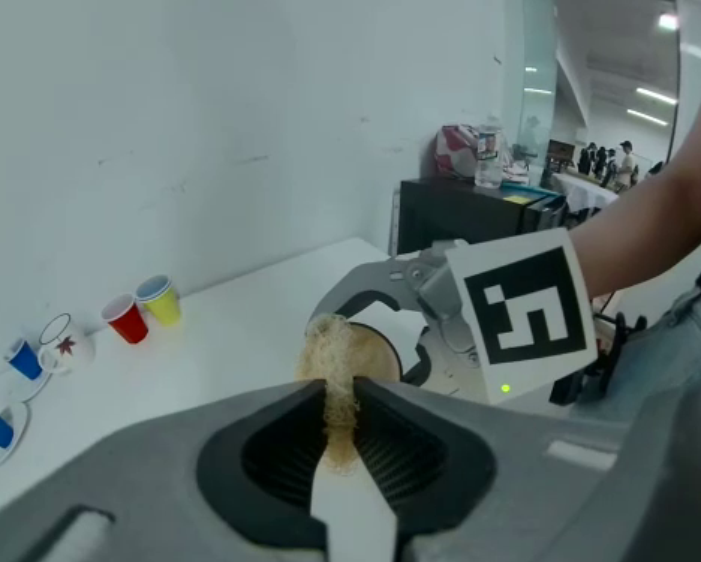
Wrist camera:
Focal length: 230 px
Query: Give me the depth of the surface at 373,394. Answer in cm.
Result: 8.8 centimeters.
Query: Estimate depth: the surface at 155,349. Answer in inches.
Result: 12.7 inches.
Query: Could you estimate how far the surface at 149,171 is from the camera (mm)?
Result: 293 millimeters.
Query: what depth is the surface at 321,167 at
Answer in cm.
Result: 49.7 centimeters.
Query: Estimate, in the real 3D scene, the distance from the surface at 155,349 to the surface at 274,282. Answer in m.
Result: 0.276 meters.
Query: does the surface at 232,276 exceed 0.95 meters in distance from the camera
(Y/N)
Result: N.
